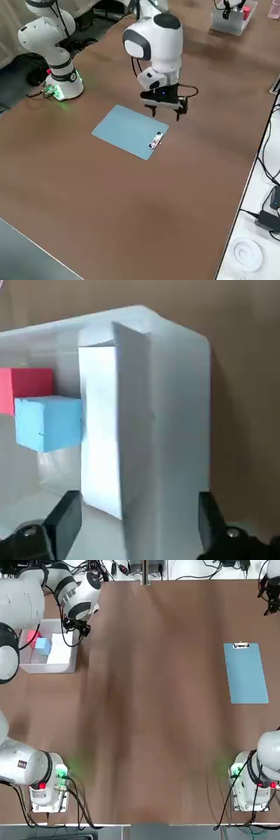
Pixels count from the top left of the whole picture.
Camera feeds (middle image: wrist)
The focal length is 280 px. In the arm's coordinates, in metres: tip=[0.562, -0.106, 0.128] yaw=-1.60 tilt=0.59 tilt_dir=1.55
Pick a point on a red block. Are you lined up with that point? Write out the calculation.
Red block: at (20, 386)
Where the gripper would land: (226, 448)
Error right in the image ~ -0.260 m
Error up in the image ~ 0.055 m
Image right, in the arm's axes = (cos(yaw), sin(yaw)) = (cos(-1.60), sin(-1.60)) = (-0.029, -1.000)
Image up, in the arm's axes = (-sin(yaw), cos(yaw)) = (1.000, -0.029)
Move = error right * image right + error up * image up = -0.260 * (-0.029, -1.000) + 0.055 * (1.000, -0.029) = (0.063, 0.258) m
Goal = tip + move = (0.562, -0.106) + (0.063, 0.258) = (0.625, 0.152) m
Length of the move = sqrt(0.063**2 + 0.258**2) = 0.266 m
Lined up (within 0.02 m)? 0.266 >= 0.02, so no
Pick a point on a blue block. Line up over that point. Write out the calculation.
Blue block: at (49, 422)
Where the gripper would land: (226, 448)
Error right in the image ~ -0.198 m
Error up in the image ~ 0.014 m
Image right, in the arm's axes = (cos(yaw), sin(yaw)) = (cos(-1.60), sin(-1.60)) = (-0.029, -1.000)
Image up, in the arm's axes = (-sin(yaw), cos(yaw)) = (1.000, -0.029)
Move = error right * image right + error up * image up = -0.198 * (-0.029, -1.000) + 0.014 * (1.000, -0.029) = (0.020, 0.198) m
Goal = tip + move = (0.562, -0.106) + (0.020, 0.198) = (0.582, 0.092) m
Length of the move = sqrt(0.020**2 + 0.198**2) = 0.199 m
Lined up before moving (within 0.02 m)? 0.199 >= 0.02, so no
